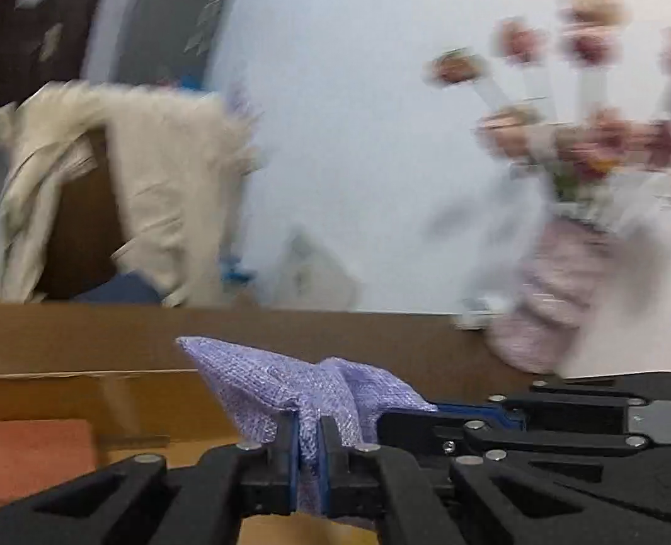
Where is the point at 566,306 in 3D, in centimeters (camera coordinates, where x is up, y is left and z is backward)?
(-4.4, -33.6, -62.4)

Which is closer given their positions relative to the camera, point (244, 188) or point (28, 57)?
point (244, 188)

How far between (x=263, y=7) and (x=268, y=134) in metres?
0.743

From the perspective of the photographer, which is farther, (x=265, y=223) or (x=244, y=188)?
(x=244, y=188)

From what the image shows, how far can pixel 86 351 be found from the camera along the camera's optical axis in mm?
404

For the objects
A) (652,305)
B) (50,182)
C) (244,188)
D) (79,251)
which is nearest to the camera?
(652,305)

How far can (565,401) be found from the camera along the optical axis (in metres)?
0.177

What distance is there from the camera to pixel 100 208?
0.897 metres

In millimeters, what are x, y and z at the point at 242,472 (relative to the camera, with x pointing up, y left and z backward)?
(-42, 19, -90)

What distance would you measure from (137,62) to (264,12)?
3.165ft

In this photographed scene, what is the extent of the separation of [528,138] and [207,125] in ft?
2.162

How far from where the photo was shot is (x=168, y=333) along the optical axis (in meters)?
0.482

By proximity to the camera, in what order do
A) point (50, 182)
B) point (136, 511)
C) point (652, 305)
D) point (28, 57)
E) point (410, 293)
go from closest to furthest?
point (136, 511)
point (652, 305)
point (50, 182)
point (410, 293)
point (28, 57)

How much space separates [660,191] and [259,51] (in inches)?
72.05

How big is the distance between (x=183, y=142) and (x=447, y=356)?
0.684 meters

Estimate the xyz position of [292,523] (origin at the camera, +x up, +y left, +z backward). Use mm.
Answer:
(-178, 29, -301)

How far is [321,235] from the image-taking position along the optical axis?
55.69 inches

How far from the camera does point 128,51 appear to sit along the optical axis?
2375mm

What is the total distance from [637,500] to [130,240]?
98.6 cm

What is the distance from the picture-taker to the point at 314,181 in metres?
1.479

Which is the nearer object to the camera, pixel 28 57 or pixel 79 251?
pixel 79 251

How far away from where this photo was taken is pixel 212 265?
3.335 feet

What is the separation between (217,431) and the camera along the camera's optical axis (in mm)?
361
